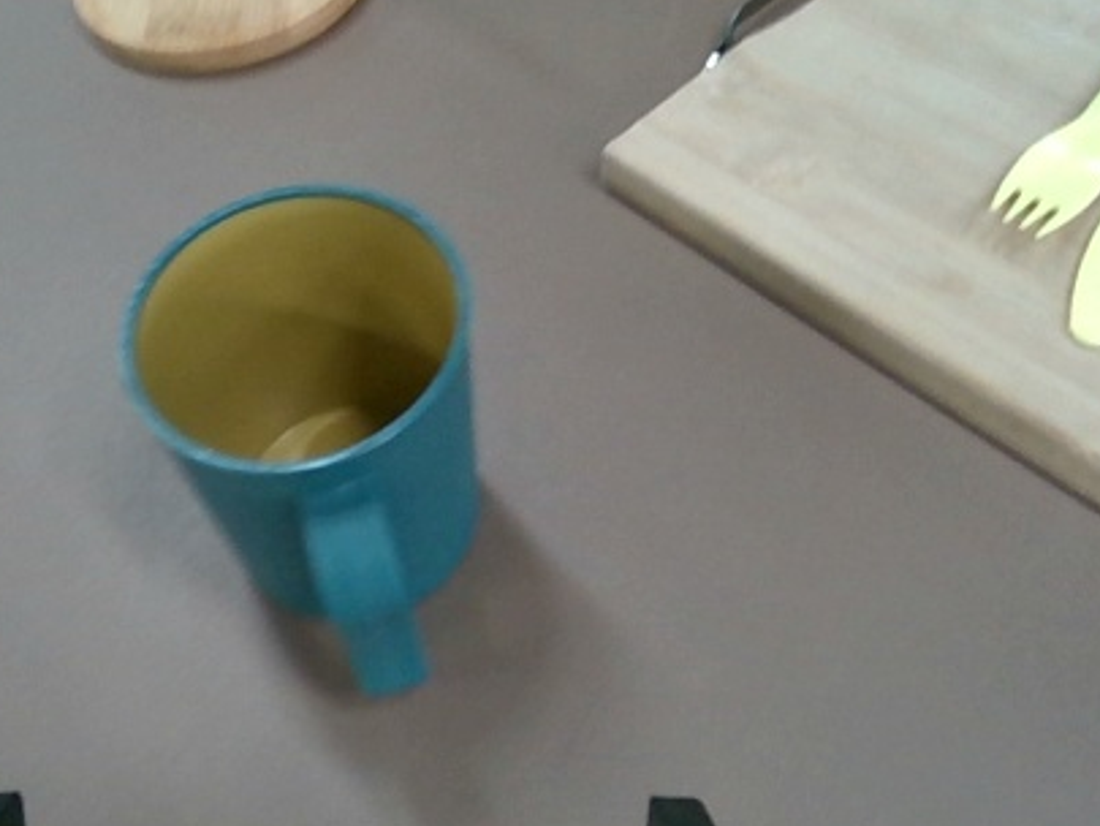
The handle seen at 349,542 has a width of 18 mm.
Looking through the camera, the handle seen at 349,542 is about 226 mm away.
